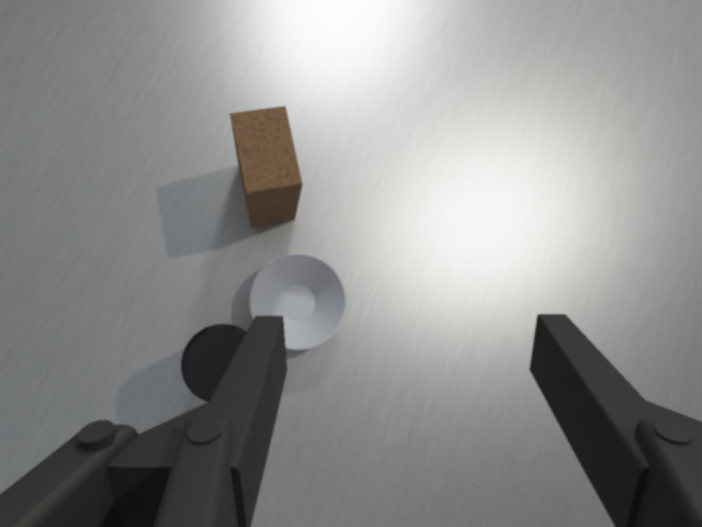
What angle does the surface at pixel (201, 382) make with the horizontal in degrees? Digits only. 0
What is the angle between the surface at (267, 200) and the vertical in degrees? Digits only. 0
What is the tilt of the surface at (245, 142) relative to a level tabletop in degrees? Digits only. 0
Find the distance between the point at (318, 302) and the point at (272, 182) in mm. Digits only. 165
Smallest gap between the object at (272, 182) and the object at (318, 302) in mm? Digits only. 42
